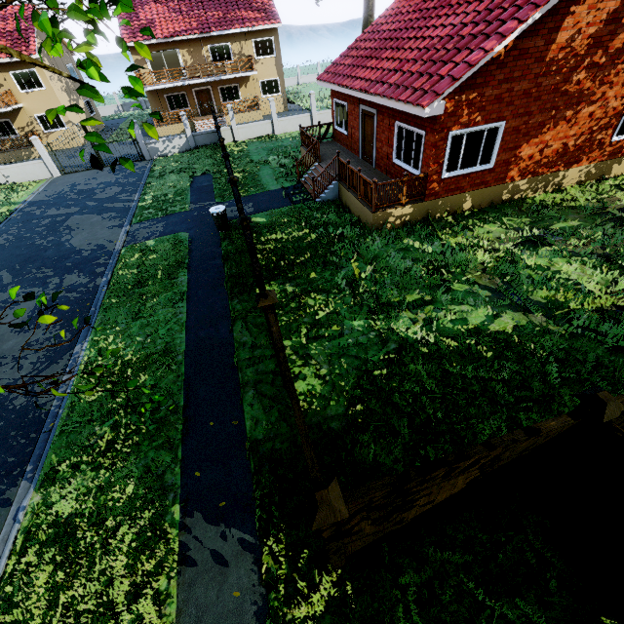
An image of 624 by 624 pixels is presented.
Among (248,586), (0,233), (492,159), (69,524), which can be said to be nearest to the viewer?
(248,586)

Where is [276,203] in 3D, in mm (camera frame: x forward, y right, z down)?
(14133, -1612, -4924)

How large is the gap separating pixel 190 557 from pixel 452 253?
9268mm

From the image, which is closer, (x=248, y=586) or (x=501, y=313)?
(x=248, y=586)

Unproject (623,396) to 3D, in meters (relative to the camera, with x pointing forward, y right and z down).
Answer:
(3.36, 3.36, 0.91)

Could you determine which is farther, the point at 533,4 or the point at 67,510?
the point at 533,4

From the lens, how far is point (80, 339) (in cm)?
891

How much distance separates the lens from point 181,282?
10.3 m

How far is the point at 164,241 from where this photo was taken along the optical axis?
41.7 ft

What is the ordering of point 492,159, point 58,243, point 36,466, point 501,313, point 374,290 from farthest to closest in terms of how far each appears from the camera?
1. point 58,243
2. point 492,159
3. point 374,290
4. point 501,313
5. point 36,466

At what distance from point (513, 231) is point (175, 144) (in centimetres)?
2326

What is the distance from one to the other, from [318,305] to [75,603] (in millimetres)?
6900

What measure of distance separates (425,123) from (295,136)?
51.8 feet

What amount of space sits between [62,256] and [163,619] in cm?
1349

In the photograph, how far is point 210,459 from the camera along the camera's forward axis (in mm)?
5801

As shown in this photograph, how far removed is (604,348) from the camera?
264 inches

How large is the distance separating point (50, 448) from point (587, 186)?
61.2ft

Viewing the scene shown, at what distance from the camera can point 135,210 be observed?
1580 centimetres

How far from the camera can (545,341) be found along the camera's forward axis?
6863mm

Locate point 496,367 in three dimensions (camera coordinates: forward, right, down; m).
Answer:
(6.38, 3.78, 1.13)

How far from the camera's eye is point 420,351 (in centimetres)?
691

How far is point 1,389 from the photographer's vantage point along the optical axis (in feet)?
5.38
